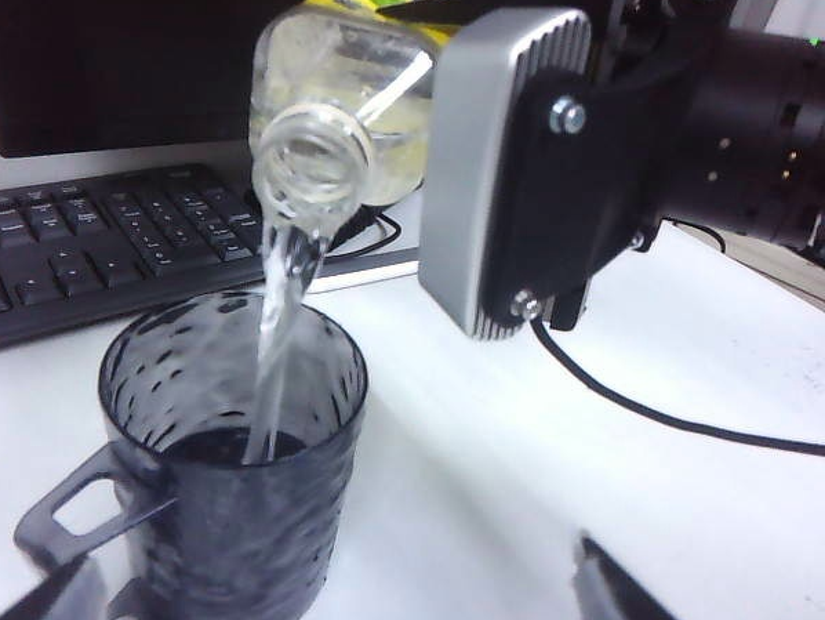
If I push the cup near (228, 537) from its right side, will it move away from the centre or toward the centre of the photo? -> away from the centre
If y coordinates were measured upward from the bottom edge of the photo, which of the bottle near (378, 75) or the cup near (228, 537) would have the smaller y? -> the cup
To get the black keyboard near (42, 258) more centred, should the arm rotate the camera a bit left? -> yes
Which half of a mirrored copy of this photo contains the cup near (228, 537), left or right? -> right
If you cut the picture in two and binned the half with the part of the black keyboard near (42, 258), which half, right or left, did you bin? -> left
